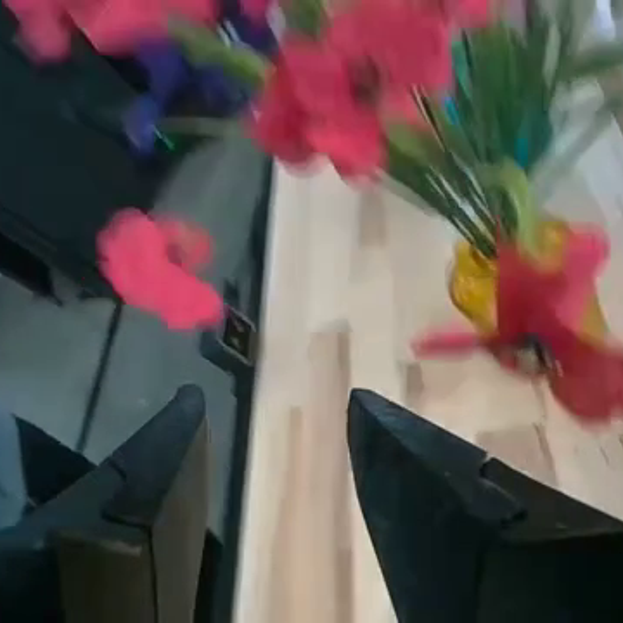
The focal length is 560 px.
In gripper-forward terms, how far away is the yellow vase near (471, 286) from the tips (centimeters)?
Approximately 20.9 cm.
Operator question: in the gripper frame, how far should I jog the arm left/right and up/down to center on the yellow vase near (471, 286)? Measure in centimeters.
Right by 12.5 cm, down by 4.3 cm.
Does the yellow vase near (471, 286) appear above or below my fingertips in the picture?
Above.
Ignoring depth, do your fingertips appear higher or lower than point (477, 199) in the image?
Lower.
